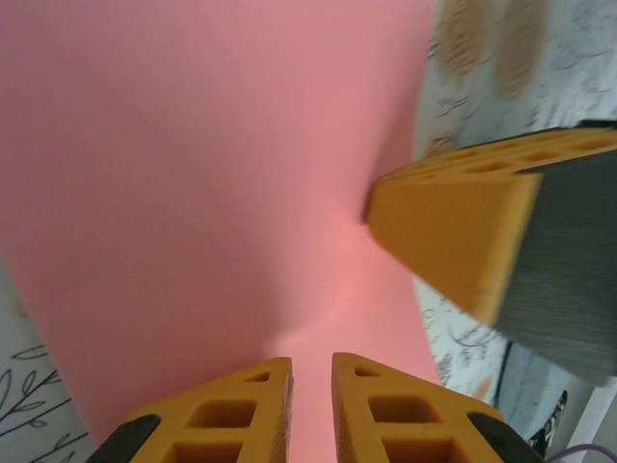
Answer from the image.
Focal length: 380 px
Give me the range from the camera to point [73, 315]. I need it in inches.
Roughly 2.5 in.
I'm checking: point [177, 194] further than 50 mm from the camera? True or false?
True.
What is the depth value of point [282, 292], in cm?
Roughly 9.6 cm.
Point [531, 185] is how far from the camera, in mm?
Roughly 76 mm.
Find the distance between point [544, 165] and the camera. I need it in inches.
Roughly 3.2 in.
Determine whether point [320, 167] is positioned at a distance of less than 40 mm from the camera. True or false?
False.
